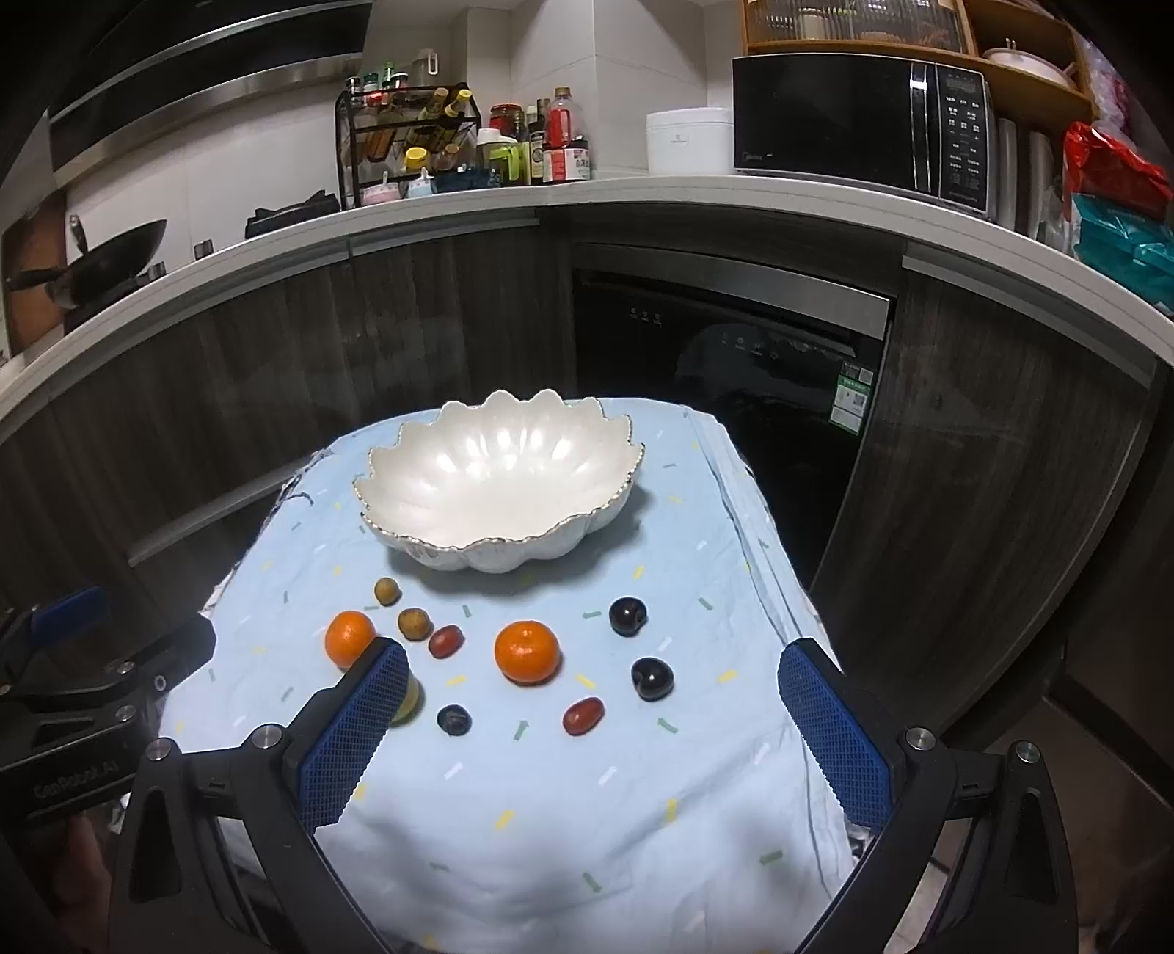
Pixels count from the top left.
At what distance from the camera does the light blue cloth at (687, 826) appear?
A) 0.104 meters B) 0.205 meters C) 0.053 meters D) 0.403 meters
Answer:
B) 0.205 meters
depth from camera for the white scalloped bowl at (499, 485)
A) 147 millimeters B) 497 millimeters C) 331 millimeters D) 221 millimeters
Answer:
B) 497 millimeters
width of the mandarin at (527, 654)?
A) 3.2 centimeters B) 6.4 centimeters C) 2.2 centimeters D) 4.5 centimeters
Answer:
D) 4.5 centimeters
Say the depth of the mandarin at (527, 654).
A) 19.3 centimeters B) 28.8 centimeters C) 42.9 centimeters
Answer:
B) 28.8 centimeters
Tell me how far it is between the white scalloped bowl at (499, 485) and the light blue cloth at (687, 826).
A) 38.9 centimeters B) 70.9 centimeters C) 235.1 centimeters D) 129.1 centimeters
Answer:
A) 38.9 centimeters
